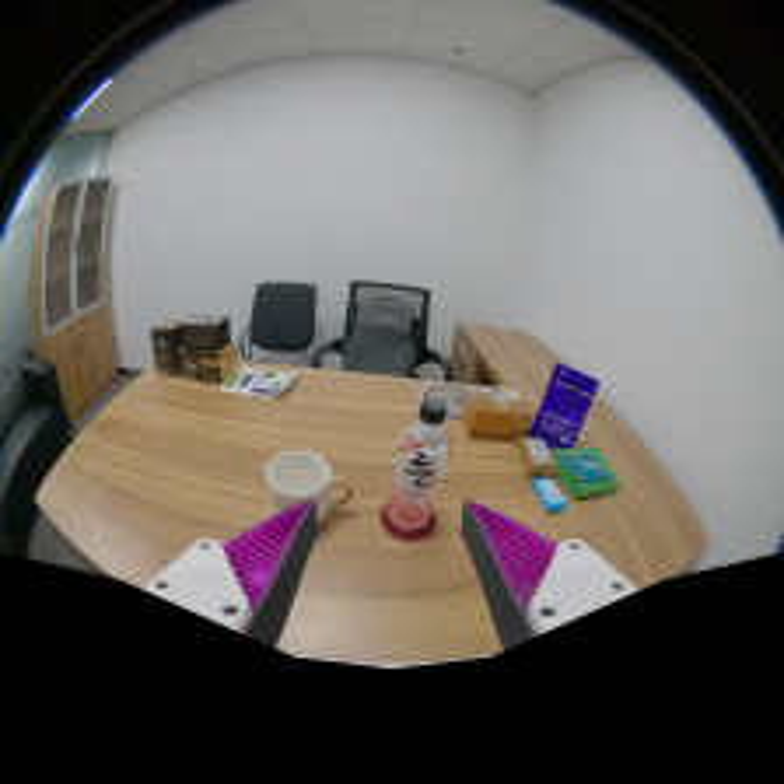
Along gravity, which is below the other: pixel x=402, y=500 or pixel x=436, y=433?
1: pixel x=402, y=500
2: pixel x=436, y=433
1: pixel x=402, y=500
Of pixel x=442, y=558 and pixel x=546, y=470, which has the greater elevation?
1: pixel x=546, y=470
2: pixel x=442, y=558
1: pixel x=546, y=470
